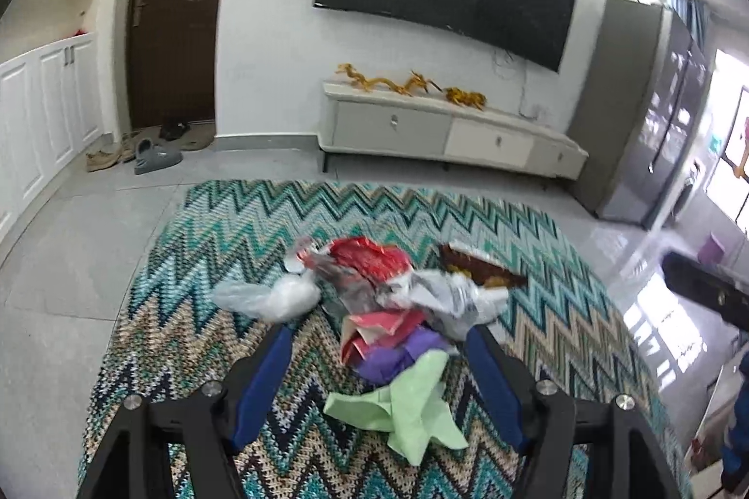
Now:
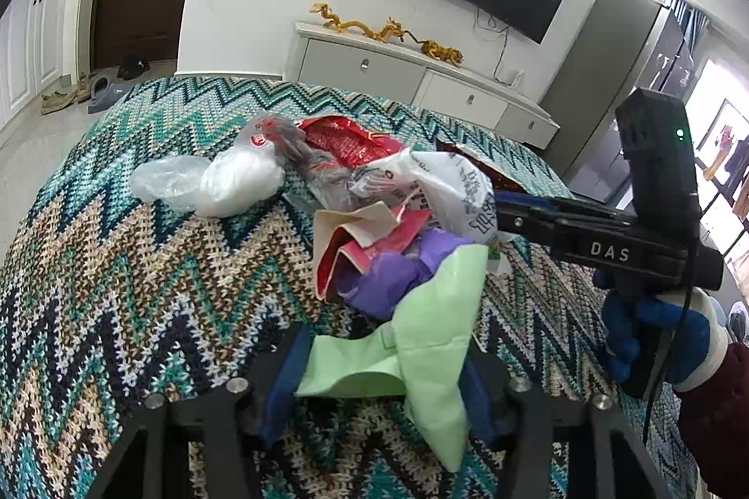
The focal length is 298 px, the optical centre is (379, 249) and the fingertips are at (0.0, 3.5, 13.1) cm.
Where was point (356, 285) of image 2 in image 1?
[361, 366]
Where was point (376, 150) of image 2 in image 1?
[388, 261]
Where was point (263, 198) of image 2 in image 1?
[308, 309]
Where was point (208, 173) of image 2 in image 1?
[270, 299]
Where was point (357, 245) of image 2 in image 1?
[364, 342]
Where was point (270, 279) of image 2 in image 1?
[314, 362]
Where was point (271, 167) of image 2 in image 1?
[312, 289]
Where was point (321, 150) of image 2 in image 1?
[348, 266]
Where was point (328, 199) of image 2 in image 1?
[352, 306]
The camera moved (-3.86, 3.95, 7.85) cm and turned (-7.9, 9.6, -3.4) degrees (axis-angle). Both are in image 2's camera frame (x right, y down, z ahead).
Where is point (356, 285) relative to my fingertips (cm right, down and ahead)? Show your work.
Match in image 1: (361, 366)
Lens distortion: small
Without the rotation = (361, 366) rotated by (7.9, -9.6, 3.4) degrees = (306, 320)
Disparity in x = 306 - 356 = -50 px
Pixels from centre = 306 - 379 = -73 px
Depth = (focal length · move right - pixels from centre · move ahead) / disparity = (298 · (-3.86) - (-73) · 7.85) / (-50) = (-1150.28 - (-573.05)) / (-50) = -577.23 / (-50) = 11.5 cm
Right of the camera = (x - centre x) · depth / focal length = (356 - 379) · 11.5 / 298 = -0.9 cm
Down from the camera = (y - centre y) · depth / focal length = (285 - 249) · 11.5 / 298 = 1.4 cm
Offset = (right, down, depth) - fingertips = (-0.9, 1.4, 11.5) - (0.0, 3.5, 13.1) = (-0.9, -2.1, -1.6) cm
Would closing now pinch that exact spot? no
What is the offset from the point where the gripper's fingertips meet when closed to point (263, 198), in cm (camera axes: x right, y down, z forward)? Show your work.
Match in image 1: (308, 309)
Lens distortion: too large to triangulate
Depth by eye ≈ 14.8 cm
Right of the camera ≈ -6.2 cm
Down from the camera ≈ -2.7 cm
Offset = (right, down, depth) - fingertips = (-6.2, -2.7, 14.8) - (0.0, 3.5, 13.1) = (-6.2, -6.2, 1.7) cm
Would closing now pinch that exact spot? no
